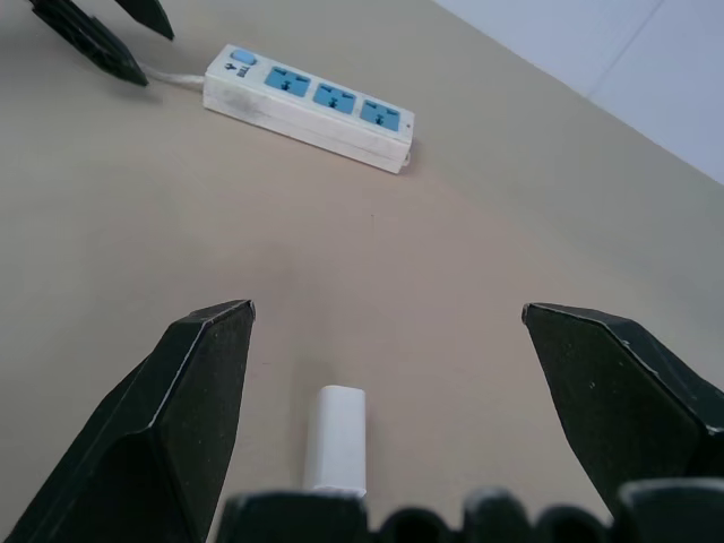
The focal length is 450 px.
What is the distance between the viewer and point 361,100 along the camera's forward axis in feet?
1.214

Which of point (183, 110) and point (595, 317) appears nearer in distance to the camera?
point (595, 317)

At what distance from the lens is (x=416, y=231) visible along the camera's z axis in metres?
0.347

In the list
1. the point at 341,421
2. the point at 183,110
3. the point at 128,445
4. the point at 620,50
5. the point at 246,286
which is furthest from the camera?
the point at 620,50

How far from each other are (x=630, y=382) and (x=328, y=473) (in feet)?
0.502

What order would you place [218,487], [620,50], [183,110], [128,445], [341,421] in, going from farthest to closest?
[620,50] > [183,110] > [341,421] > [218,487] > [128,445]

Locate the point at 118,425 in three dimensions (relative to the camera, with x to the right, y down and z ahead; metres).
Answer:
(-0.031, 0.020, 0.058)

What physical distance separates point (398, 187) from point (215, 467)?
1.050ft

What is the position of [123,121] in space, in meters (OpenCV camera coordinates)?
(-0.164, -0.106, 0.314)

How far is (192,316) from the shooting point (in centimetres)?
8.0

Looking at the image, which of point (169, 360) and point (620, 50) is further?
point (620, 50)

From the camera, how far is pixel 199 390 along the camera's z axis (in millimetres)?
70

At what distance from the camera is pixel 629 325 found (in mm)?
74

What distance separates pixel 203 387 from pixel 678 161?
818 millimetres

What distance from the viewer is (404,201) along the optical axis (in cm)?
36.4

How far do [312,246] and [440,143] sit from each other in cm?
20.1

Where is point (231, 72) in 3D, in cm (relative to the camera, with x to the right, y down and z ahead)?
(-9.3, -14.8, 33.1)

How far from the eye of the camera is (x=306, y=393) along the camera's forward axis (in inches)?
9.38

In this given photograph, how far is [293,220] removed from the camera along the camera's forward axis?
0.314 m

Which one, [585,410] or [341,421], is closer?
[585,410]

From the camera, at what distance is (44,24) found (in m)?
0.336

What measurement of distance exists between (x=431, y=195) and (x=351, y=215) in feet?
0.277

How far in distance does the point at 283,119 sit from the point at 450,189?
155 millimetres
